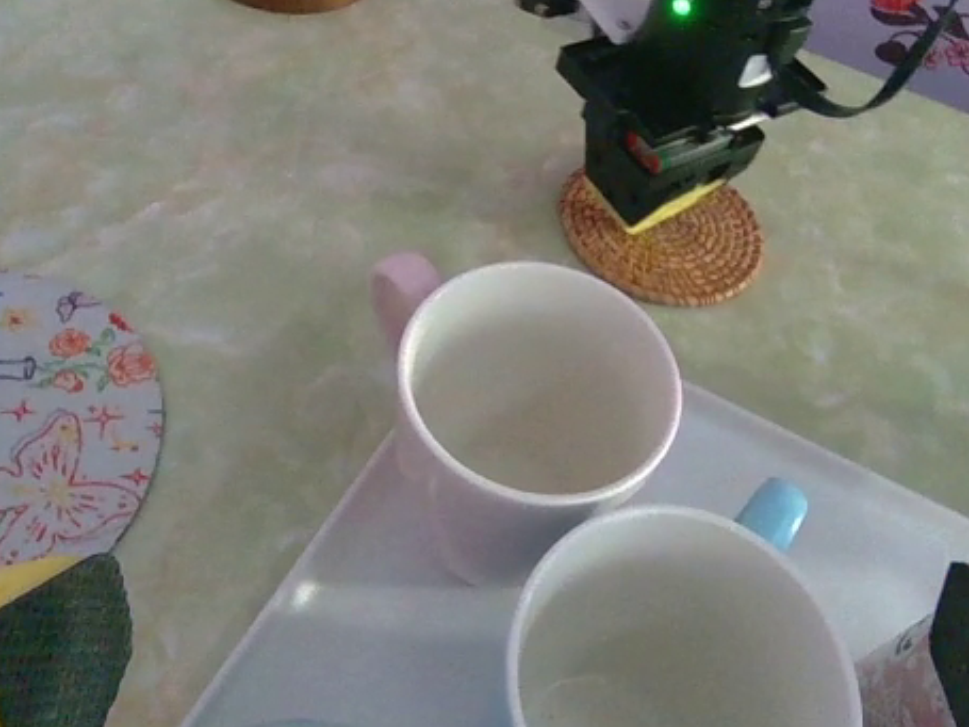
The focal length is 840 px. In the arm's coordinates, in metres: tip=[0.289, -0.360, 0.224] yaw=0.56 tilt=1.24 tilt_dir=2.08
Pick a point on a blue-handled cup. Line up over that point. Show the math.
Blue-handled cup: pixel (680, 666)
Going straight down, the gripper lands: below the picture
Offset right in the picture ≈ 0.069 m
Offset up in the picture ≈ 0.041 m
Picture right, in the arm's axes = (cos(yaw), sin(yaw)) = (cos(0.56), sin(0.56)) = (0.847, 0.531)
Picture up, in the arm's axes = (-sin(yaw), cos(yaw)) = (-0.531, 0.847)
Move = offset right × picture right + offset up × picture up = 0.069 × (0.847, 0.531) + 0.041 × (-0.531, 0.847) = (0.037, 0.071) m
Goal = tip + move = (0.289, -0.360) + (0.037, 0.071) = (0.326, -0.289) m
Distance to move = √(0.037² + 0.071²) = 0.080 m
Already lined up (within 0.02 m)? 0.080 ≥ 0.02, so no
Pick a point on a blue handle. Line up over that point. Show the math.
Blue handle: pixel (776, 512)
Going straight down, the gripper lands: below the picture
Offset right in the picture ≈ 0.085 m
Offset up in the picture ≈ 0.067 m
Picture right, in the arm's axes = (cos(yaw), sin(yaw)) = (cos(0.56), sin(0.56)) = (0.847, 0.531)
Picture up, in the arm's axes = (-sin(yaw), cos(yaw)) = (-0.531, 0.847)
Move = offset right × picture right + offset up × picture up = 0.085 × (0.847, 0.531) + 0.067 × (-0.531, 0.847) = (0.036, 0.102) m
Goal = tip + move = (0.289, -0.360) + (0.036, 0.102) = (0.325, -0.258) m
Distance to move = √(0.036² + 0.102²) = 0.108 m
Already lined up (within 0.02 m)? 0.108 ≥ 0.02, so no
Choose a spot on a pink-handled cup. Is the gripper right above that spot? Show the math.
Pink-handled cup: pixel (539, 378)
Going straight down, the gripper lands: below the picture
Offset right in the picture ≈ 0.023 m
Offset up in the picture ≈ 0.129 m
Picture right, in the arm's axes = (cos(yaw), sin(yaw)) = (cos(0.56), sin(0.56)) = (0.847, 0.531)
Picture up, in the arm's axes = (-sin(yaw), cos(yaw)) = (-0.531, 0.847)
Move = offset right × picture right + offset up × picture up = 0.023 × (0.847, 0.531) + 0.129 × (-0.531, 0.847) = (-0.049, 0.121) m
Goal = tip + move = (0.289, -0.360) + (-0.049, 0.121) = (0.240, -0.239) m
Distance to move = √((-0.049)² + 0.121²) = 0.131 m
Lined up (within 0.02 m)? 0.131 ≥ 0.02, so no
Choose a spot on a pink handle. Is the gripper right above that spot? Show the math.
Pink handle: pixel (405, 278)
Going straight down, the gripper lands: below the picture
Offset right in the picture ≈ -0.024 m
Offset up in the picture ≈ 0.138 m
Picture right, in the arm's axes = (cos(yaw), sin(yaw)) = (cos(0.56), sin(0.56)) = (0.847, 0.531)
Picture up, in the arm's axes = (-sin(yaw), cos(yaw)) = (-0.531, 0.847)
Move = offset right × picture right + offset up × picture up = -0.024 × (0.847, 0.531) + 0.138 × (-0.531, 0.847) = (-0.094, 0.104) m
Goal = tip + move = (0.289, -0.360) + (-0.094, 0.104) = (0.195, -0.256) m
Distance to move = √((-0.094)² + 0.104²) = 0.140 m
Lined up (within 0.02 m)? 0.140 ≥ 0.02, so no
